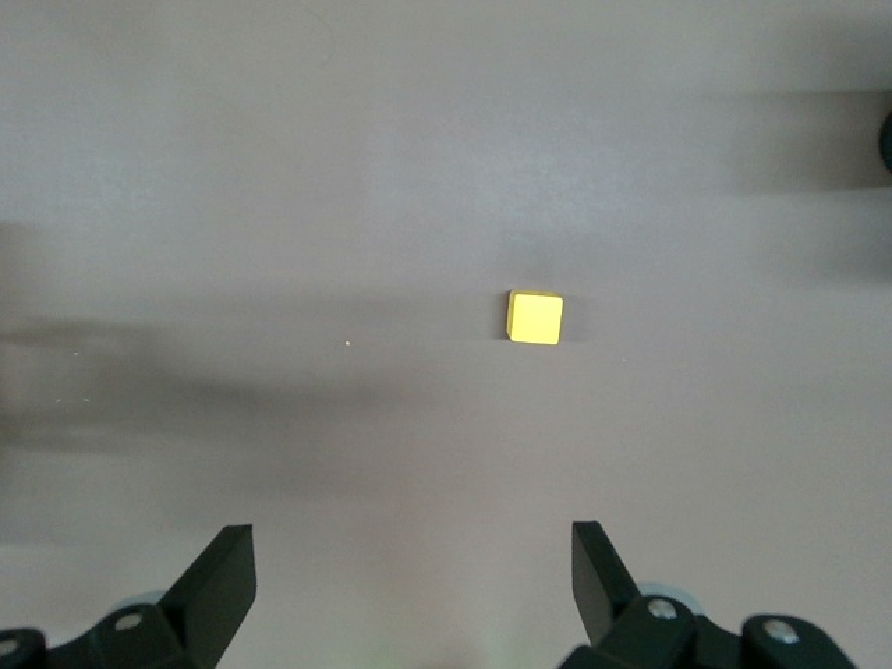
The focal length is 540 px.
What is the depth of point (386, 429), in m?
0.63
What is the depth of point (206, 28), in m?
0.55
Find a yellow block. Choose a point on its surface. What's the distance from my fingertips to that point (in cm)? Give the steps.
Where the fingertips would meet: pixel (414, 533), depth ≈ 16.4 cm
Yellow block: pixel (534, 310), depth ≈ 55.8 cm
Forward = object depth - fingertip depth = 55.8 - 16.4 = 39.4 cm
Right of the fingertips ≈ 9.8 cm
Down from the fingertips ≈ -8.7 cm
Straight-line distance = √(forward² + right² + down²) = √(39.4² + 9.8² + (-8.7)²) = 41.5 cm
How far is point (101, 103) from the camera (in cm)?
56.7
